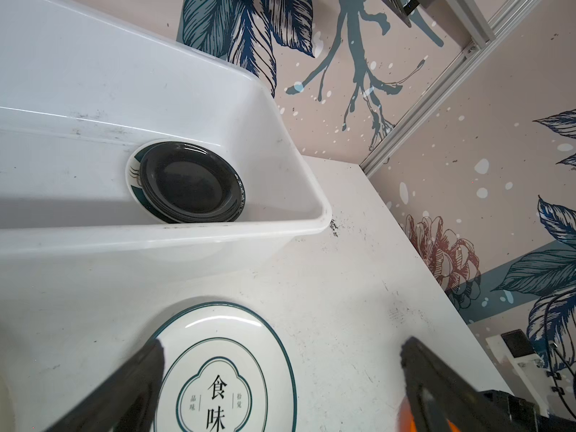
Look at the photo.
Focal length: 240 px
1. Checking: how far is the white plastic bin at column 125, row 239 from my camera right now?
6.4 inches
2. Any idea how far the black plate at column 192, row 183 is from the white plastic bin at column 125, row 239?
9.2 inches
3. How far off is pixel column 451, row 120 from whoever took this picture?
26.0 inches
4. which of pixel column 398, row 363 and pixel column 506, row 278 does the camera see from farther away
Pixel column 506, row 278
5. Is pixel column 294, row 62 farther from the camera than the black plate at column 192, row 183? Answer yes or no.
Yes
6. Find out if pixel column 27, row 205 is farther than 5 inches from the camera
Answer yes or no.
Yes
